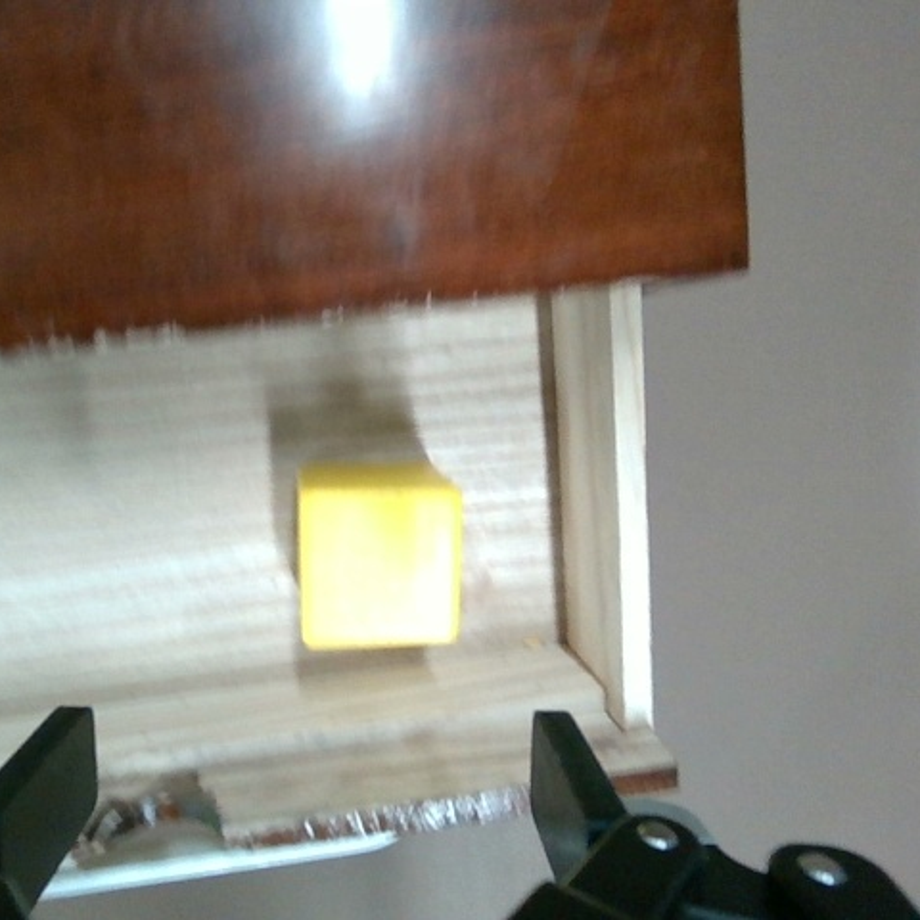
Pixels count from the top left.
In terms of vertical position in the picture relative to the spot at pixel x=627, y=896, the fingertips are further up.
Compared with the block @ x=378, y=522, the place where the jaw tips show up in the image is lower.
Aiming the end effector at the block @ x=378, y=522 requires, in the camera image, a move up.
